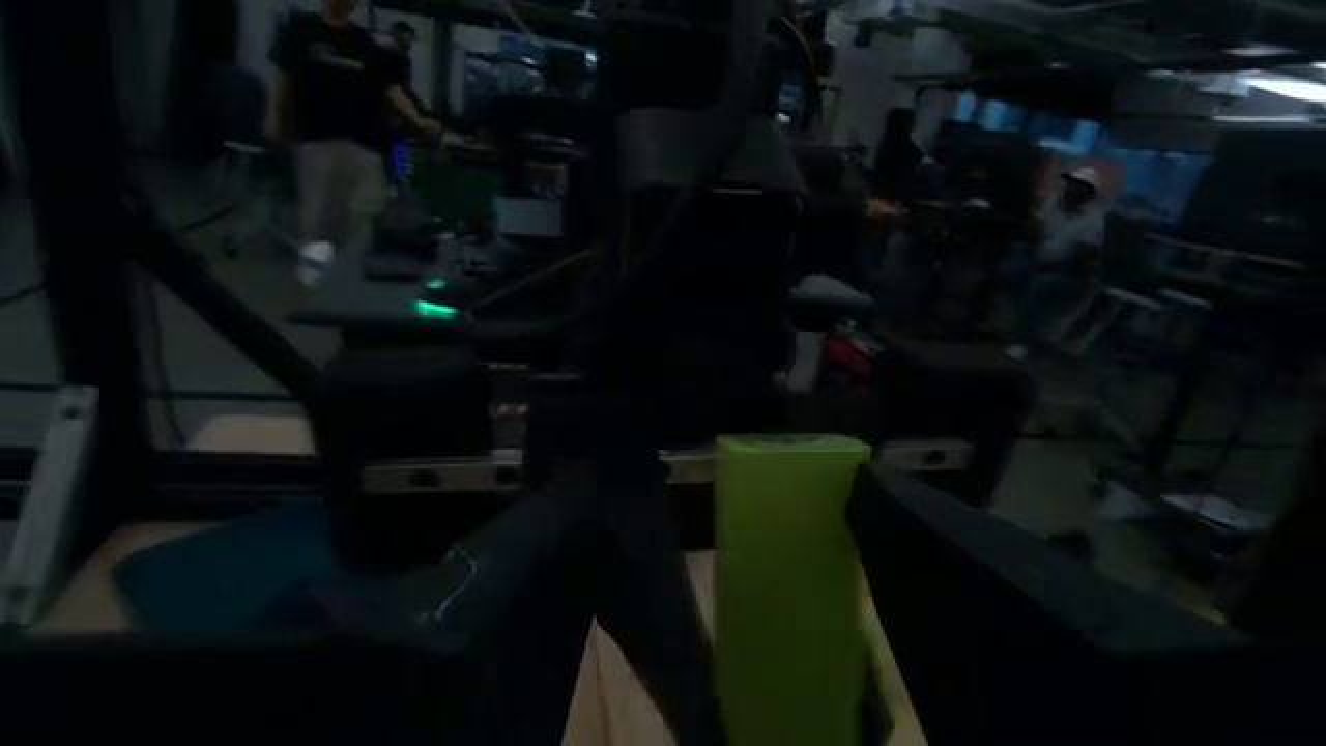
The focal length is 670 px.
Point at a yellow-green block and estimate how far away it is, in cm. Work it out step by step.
Position in the image: (790, 587)
Edge pixels: (715, 590), (858, 590)
Span in pixels = 858 − 715 = 143 px
Physical span ≈ 2.3 cm
Distance from the camera = focal length × physical span ÷ span in pixels = 670 × 2.3 ÷ 143 = 10.8 cm
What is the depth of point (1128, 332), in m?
3.268
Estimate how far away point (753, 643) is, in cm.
10.7
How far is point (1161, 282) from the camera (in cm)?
293.3
